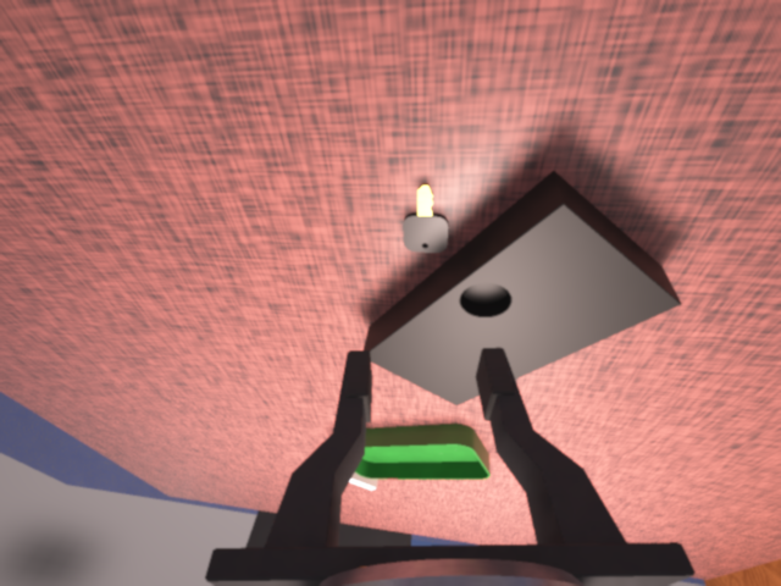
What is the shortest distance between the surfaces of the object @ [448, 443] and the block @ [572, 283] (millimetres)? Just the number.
92
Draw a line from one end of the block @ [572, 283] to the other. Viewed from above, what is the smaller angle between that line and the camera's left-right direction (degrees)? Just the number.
55
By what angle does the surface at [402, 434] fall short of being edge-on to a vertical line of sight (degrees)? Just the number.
0
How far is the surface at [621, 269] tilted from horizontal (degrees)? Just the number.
0
